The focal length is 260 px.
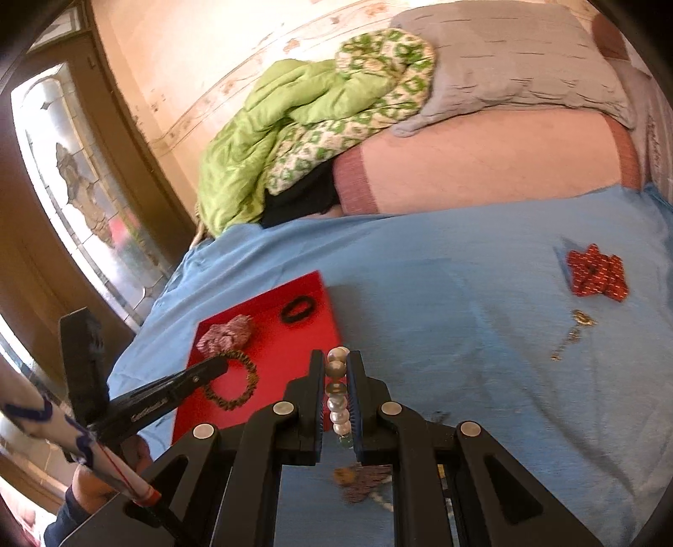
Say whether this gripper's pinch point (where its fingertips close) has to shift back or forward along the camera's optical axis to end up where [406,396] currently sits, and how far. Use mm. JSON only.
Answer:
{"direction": "forward", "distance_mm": 103}

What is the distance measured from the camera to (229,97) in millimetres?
726

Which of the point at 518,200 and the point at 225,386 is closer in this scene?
the point at 225,386

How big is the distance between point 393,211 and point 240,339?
41.7 centimetres

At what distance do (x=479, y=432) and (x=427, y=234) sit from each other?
41.0 cm

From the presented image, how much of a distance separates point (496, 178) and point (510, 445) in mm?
483

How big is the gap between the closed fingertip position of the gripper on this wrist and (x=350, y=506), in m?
0.154

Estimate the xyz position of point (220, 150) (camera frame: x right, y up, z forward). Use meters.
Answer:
(-0.343, 0.428, 0.653)

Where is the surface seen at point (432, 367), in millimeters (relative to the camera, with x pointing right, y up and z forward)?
(104, -80, 244)

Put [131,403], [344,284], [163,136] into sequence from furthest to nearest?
[163,136]
[344,284]
[131,403]

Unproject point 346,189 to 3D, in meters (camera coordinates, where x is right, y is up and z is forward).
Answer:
(0.035, 0.245, 0.594)

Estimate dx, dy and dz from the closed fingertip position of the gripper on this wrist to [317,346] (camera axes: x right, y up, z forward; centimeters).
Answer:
(-2.0, -3.7, 19.5)

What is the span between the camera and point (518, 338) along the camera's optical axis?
0.218 meters

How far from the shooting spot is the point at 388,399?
0.283 feet

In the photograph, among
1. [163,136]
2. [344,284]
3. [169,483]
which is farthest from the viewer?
[163,136]

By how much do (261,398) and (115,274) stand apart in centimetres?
98.7

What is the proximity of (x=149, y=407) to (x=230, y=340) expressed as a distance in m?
0.223

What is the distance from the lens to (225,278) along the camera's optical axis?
1.841 ft

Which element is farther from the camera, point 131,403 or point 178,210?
point 178,210

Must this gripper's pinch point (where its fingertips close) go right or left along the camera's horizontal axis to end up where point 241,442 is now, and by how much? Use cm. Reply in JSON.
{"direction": "left", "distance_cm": 2.7}

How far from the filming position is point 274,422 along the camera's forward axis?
0.235ft

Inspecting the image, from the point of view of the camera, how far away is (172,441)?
23.2 cm

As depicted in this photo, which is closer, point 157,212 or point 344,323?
point 344,323

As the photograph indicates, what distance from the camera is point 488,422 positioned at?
174mm

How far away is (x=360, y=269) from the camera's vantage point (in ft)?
1.395

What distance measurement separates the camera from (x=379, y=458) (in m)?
0.065

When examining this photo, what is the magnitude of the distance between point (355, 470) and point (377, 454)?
16.3 cm
